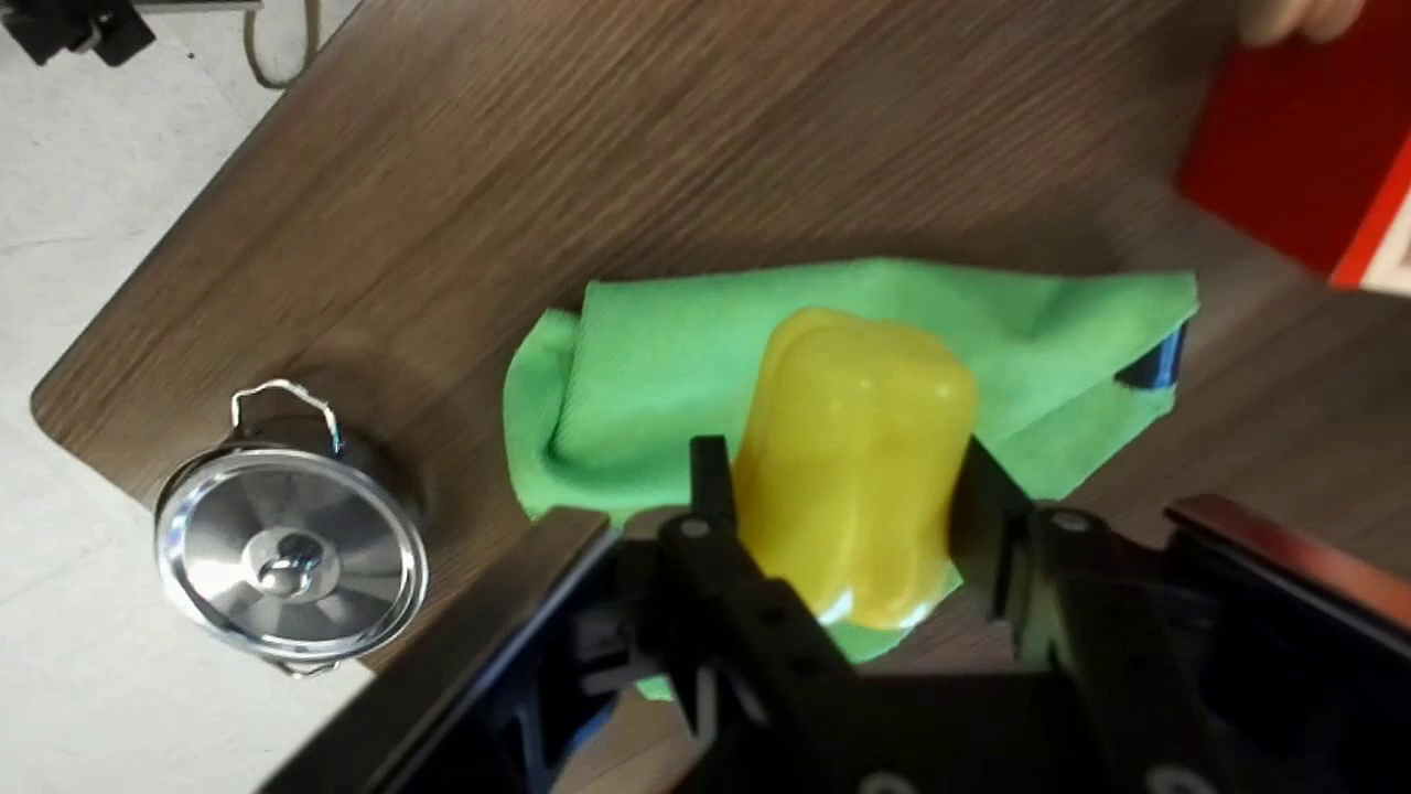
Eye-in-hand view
The lid at (291, 555) — how wide is it in reality? Roughly is fine. Reply in plain English.
Answer: That'd be about 98 millimeters.
the lid at (291, 555) vs the glossy yellow pepper at (860, 426), which is further away
Reply in plain English.
Answer: The lid, I'd say.
Give me the depth of the green cloth at (629, 378). Roughly is fine. Reply in plain English.
Answer: It's 276 millimeters away.
